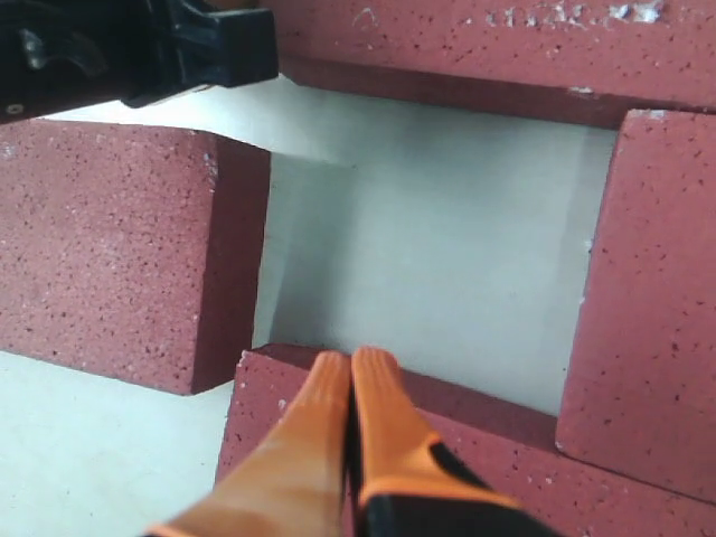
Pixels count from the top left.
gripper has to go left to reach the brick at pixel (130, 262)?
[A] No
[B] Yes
B
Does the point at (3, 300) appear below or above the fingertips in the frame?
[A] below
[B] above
B
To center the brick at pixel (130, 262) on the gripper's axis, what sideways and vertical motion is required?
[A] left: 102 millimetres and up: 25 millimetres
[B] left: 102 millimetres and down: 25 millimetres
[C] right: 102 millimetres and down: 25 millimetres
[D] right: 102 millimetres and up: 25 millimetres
B
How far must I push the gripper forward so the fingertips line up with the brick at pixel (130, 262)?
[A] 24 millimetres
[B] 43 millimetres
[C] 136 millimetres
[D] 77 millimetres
C
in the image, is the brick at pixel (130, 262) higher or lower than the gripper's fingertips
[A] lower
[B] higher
B
